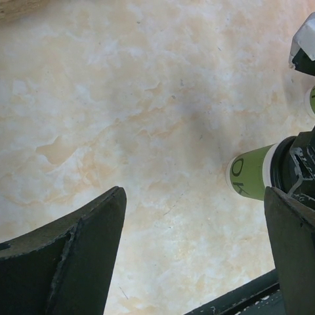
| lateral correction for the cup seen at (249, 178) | right |
